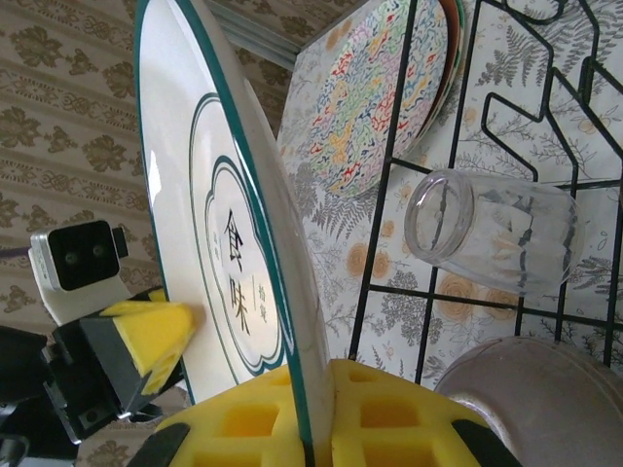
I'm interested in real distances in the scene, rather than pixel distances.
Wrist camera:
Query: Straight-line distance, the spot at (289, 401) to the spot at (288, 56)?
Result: 0.863 metres.
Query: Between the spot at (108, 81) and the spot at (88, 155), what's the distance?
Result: 0.140 metres.
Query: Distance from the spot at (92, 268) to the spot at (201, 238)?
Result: 0.122 metres.
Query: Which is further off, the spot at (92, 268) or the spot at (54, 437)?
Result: The spot at (54, 437).
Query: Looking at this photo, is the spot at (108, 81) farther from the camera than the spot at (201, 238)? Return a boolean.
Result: True
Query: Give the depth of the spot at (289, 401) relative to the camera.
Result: 0.070 metres.
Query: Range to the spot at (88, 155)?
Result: 0.678 metres.
